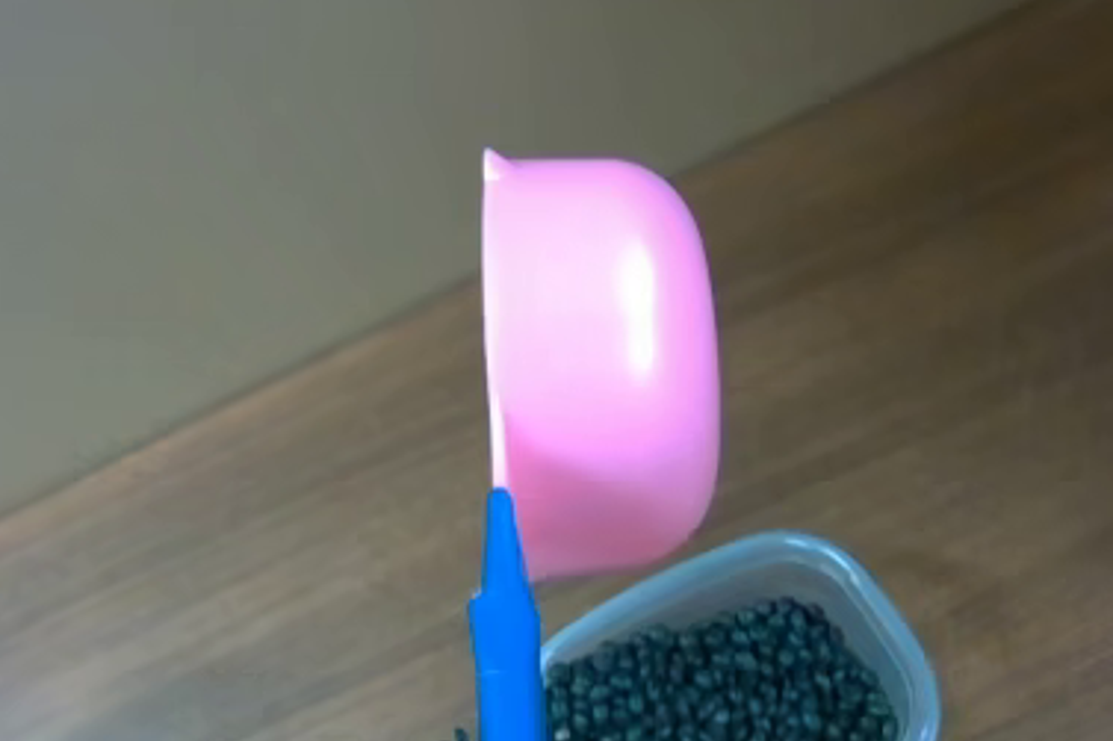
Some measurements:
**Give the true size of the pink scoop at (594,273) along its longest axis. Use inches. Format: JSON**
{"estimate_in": 2.4}

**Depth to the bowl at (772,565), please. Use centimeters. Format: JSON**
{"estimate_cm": 41.1}

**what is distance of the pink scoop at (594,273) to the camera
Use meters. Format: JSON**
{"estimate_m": 0.133}

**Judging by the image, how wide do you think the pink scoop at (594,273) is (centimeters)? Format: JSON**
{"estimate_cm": 3.2}

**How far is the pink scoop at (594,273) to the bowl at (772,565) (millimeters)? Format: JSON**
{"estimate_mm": 302}

